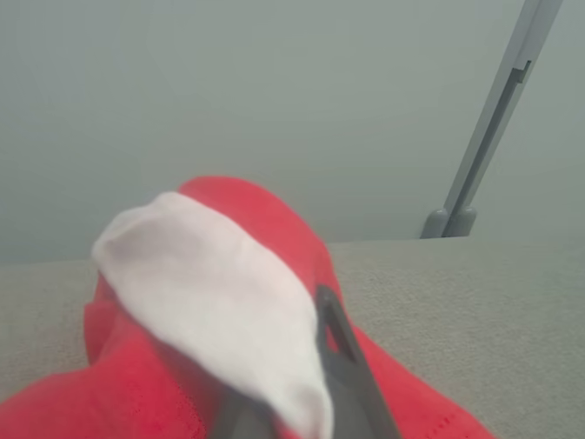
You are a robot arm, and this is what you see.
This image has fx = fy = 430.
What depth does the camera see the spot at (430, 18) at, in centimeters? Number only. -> 57.8
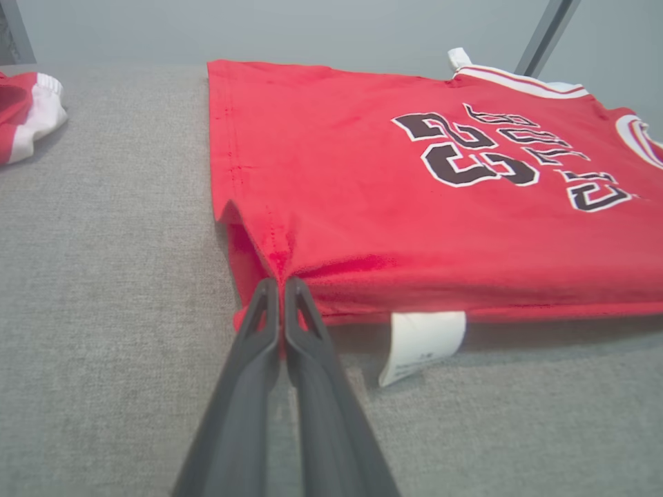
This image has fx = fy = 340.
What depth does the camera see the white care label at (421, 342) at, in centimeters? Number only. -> 12.4
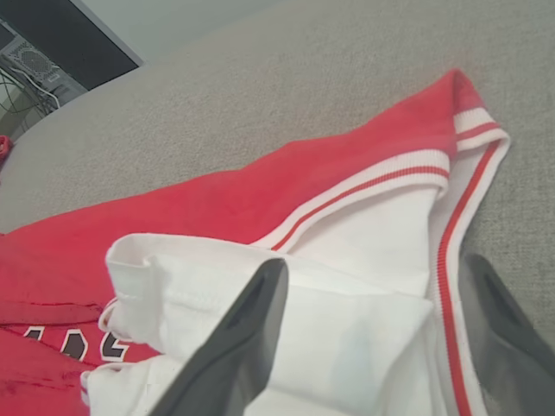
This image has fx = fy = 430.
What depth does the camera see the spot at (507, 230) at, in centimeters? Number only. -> 13.7
